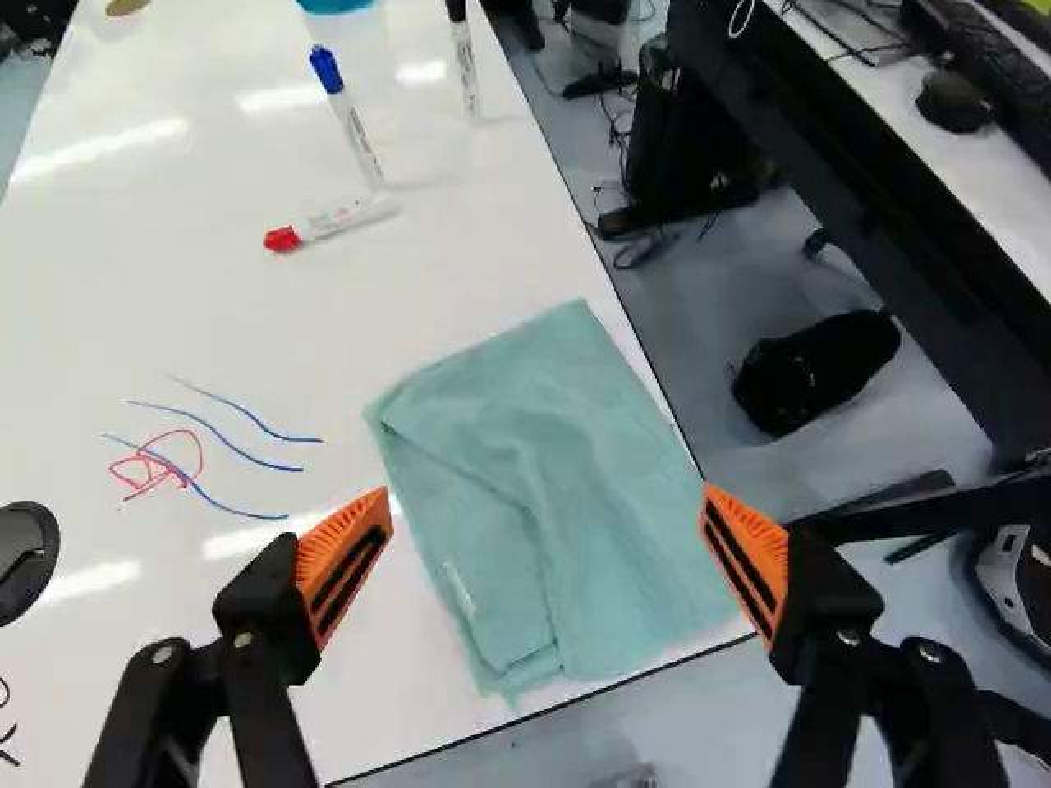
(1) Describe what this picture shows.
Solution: An open gripper with orange-tipped fingers is over a white table holding a teal cloth, some markers and a few red and blue scribbles, with a cluttered floor alongside.
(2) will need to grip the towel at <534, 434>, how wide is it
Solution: Approximately 197mm
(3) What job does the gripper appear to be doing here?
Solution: Probably wiping marker lines off a table with a cloth
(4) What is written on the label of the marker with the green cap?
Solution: No marker has a green cap; the visible caps are red, blue and black.
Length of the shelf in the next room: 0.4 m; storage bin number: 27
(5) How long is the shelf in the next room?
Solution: 0.4 m
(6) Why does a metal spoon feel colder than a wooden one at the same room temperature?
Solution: Metal conducts heat away from your hand faster than wood does.
